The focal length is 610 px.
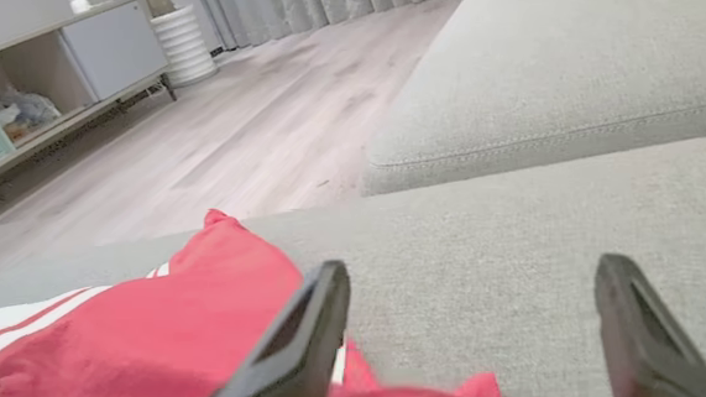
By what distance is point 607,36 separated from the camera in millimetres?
620

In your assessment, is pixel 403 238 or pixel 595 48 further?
pixel 595 48

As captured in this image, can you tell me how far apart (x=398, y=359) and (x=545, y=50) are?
491 millimetres

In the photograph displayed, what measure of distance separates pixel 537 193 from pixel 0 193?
8.708 ft

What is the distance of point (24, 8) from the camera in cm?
298.5

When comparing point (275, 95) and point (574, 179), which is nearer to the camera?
point (574, 179)

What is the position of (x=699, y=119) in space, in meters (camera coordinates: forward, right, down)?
(0.486, 0.296, -0.069)

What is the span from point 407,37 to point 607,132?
7.842 feet

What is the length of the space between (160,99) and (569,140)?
3116mm

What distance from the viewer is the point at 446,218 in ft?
1.191

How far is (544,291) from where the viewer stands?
0.259 metres

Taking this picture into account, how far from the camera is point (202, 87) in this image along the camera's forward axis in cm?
331.7

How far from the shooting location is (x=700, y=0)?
64.1 cm

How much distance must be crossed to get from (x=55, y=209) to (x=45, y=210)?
0.205ft

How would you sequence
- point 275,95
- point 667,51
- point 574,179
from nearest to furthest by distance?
point 574,179
point 667,51
point 275,95

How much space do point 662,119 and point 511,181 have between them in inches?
8.13

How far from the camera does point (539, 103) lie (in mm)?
565

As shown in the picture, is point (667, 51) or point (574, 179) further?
point (667, 51)

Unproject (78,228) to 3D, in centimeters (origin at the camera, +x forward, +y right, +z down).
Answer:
(192.0, -77.9, 9.0)

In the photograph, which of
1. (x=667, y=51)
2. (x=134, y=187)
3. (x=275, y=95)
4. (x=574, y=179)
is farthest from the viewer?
(x=275, y=95)

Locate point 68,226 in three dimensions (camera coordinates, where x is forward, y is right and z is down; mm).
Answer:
(1953, -819, 88)

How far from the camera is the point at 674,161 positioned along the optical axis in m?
0.341

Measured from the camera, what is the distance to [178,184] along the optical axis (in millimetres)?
1982
